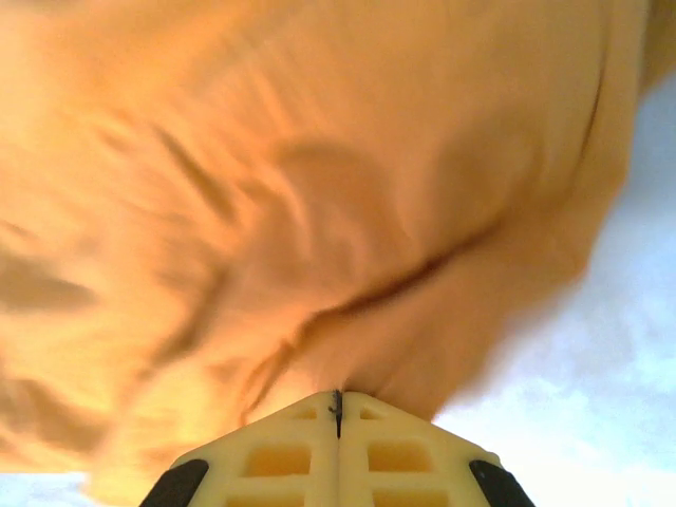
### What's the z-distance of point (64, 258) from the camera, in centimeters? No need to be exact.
21 centimeters

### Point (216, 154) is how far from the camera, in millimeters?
167 millimeters

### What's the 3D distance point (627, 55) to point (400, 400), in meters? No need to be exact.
0.12 meters

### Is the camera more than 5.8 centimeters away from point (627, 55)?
yes

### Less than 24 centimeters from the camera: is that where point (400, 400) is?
yes

